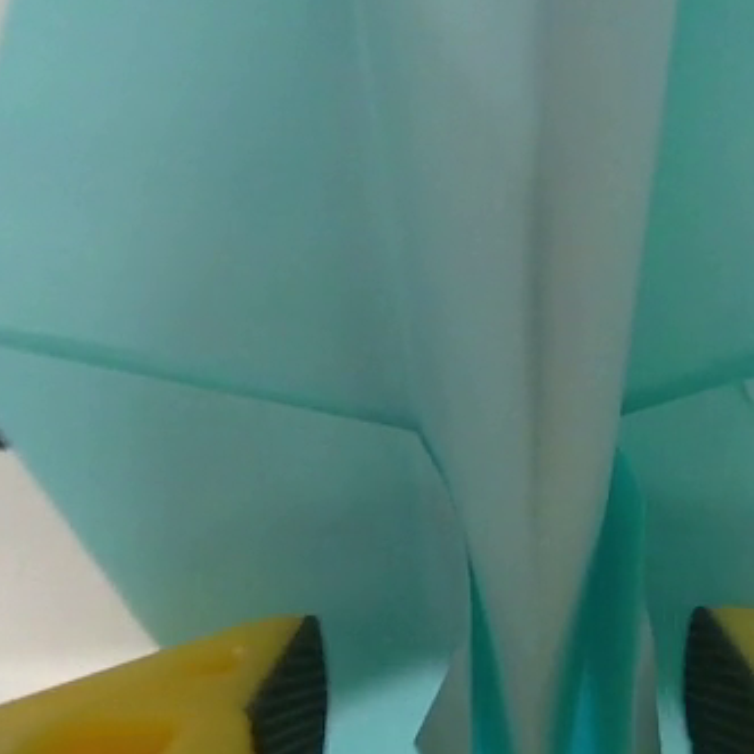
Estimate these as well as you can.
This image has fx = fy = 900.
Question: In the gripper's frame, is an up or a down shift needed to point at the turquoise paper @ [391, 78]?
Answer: Shift up.

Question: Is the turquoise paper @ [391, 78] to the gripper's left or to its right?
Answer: left

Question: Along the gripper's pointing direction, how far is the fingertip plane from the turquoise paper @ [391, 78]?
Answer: Looks like 32 mm.

